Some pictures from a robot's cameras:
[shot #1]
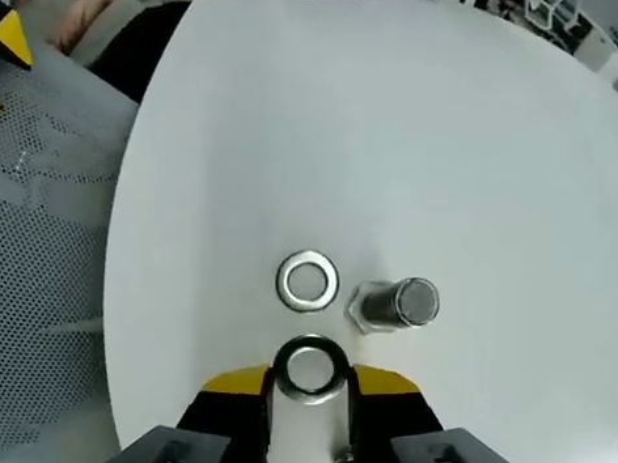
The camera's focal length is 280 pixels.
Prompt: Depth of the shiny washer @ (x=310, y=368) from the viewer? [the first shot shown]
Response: About 14.1 cm

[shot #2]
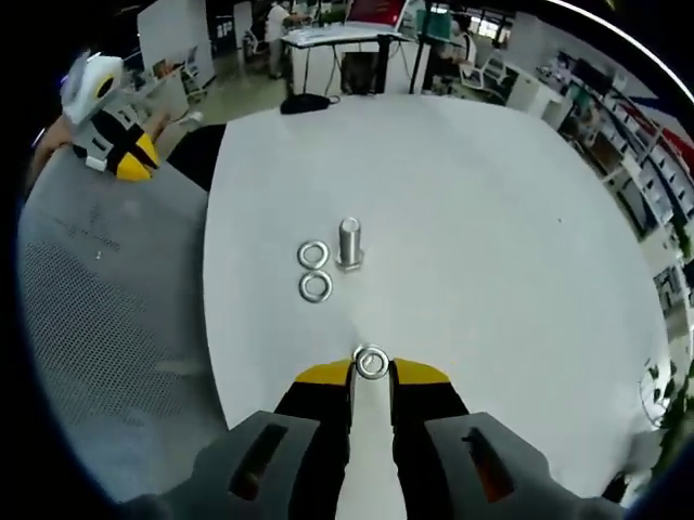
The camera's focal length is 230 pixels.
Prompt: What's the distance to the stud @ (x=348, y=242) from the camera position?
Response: About 20.2 cm

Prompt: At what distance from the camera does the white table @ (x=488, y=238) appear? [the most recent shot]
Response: About 28.1 cm

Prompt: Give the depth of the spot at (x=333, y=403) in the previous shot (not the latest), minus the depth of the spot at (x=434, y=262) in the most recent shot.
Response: -11.9 cm

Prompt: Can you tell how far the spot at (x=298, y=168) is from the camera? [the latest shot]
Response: About 32.2 cm

